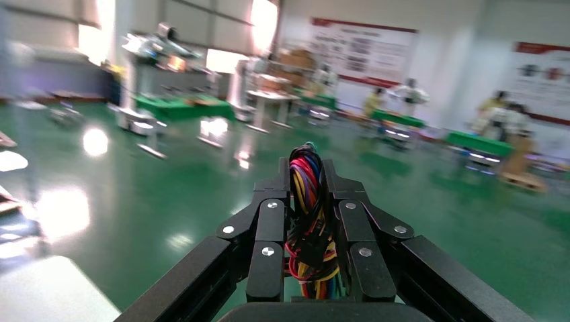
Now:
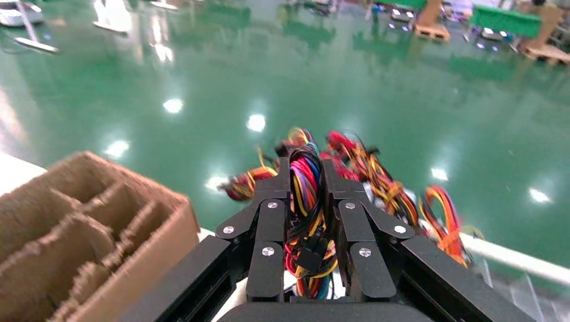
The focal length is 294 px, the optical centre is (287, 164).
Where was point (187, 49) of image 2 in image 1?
[266, 165]
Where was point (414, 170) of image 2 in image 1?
out of view
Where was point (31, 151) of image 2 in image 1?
[110, 249]
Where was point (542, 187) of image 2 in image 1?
out of view
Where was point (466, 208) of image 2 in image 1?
out of view
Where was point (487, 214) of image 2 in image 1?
out of view
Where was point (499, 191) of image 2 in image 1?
out of view
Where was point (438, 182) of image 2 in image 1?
out of view
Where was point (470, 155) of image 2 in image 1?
out of view
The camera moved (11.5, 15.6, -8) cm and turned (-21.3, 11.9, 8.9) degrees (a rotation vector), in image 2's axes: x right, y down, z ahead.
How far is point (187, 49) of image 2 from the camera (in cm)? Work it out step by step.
Same point in image 1: (266, 165)
Lens distortion: small
With the camera's turn undone = (266, 165) rotated by (21.3, -11.9, -8.9) degrees = (190, 57)
Parallax in y = 57 - 49 = 8 px, too small to triangulate
Depth ≈ 326.3 cm
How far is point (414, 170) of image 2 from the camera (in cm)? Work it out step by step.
Same point in image 1: out of view, so can't triangulate
Depth ≈ 194.8 cm
